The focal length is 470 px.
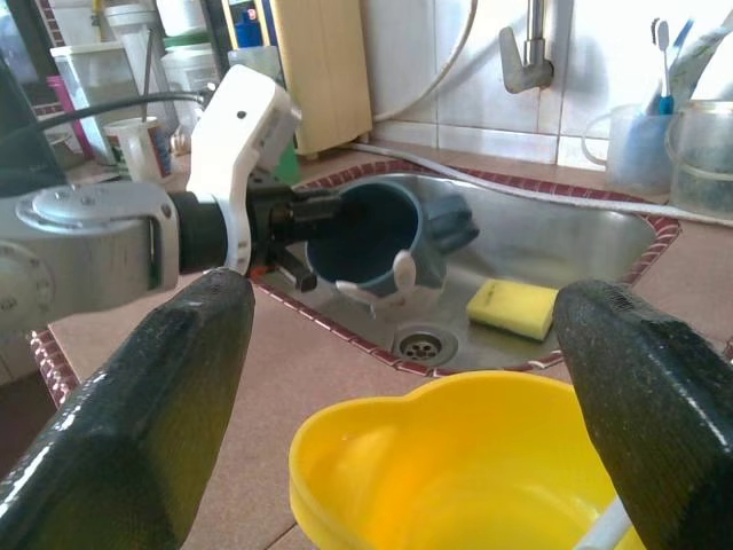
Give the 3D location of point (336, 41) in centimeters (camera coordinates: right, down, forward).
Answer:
(-4.3, -32.8, 66.4)

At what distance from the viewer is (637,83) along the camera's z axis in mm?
485

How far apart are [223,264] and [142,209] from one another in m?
0.058

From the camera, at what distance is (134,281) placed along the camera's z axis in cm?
22.8

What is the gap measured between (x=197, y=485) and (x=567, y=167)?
1.932ft

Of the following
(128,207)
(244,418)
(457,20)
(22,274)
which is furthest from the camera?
(457,20)

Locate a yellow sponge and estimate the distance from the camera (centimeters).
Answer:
[511,307], 55.0 centimeters

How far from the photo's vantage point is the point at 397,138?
29.98 inches

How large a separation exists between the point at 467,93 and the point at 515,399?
1.831 ft

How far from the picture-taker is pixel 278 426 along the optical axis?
0.799ft

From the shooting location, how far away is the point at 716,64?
43.3cm

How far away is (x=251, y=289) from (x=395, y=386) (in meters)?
0.179

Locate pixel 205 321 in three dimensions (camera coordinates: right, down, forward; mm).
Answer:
(-26, 9, 74)

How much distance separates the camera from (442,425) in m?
0.167

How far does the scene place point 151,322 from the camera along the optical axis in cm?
7.0

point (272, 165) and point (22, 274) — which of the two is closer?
point (22, 274)

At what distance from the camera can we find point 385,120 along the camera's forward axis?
764 millimetres

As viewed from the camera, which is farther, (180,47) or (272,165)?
(180,47)
